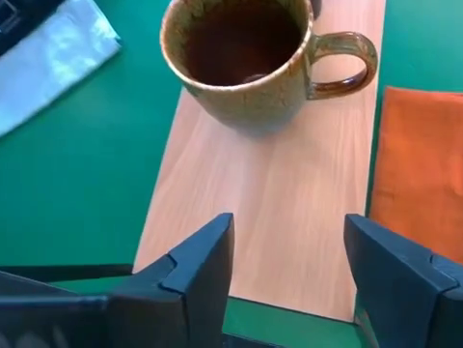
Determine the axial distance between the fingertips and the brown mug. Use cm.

18.3

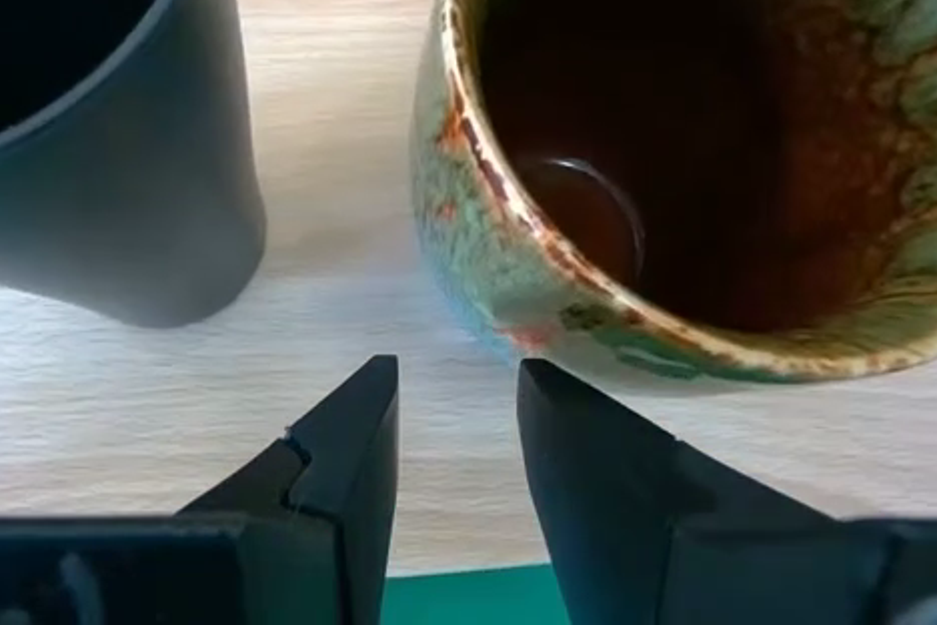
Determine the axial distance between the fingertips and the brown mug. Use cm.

5.9

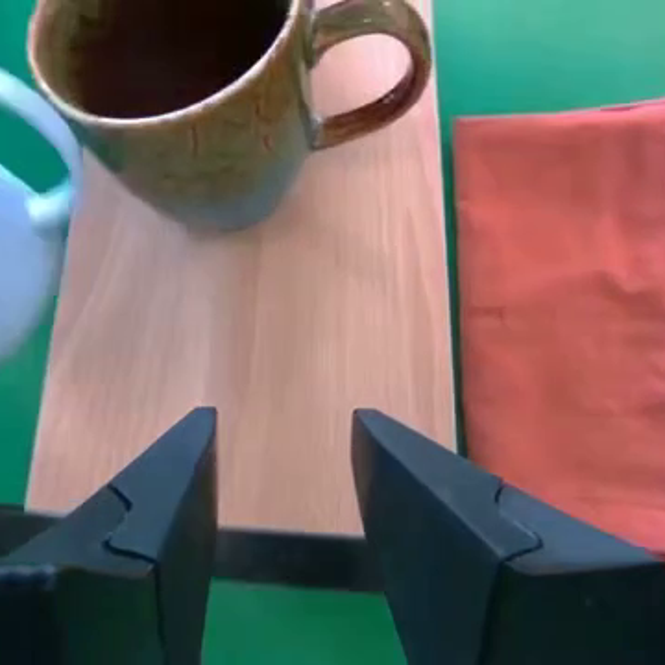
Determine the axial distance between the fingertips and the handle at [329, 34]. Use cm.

14.5

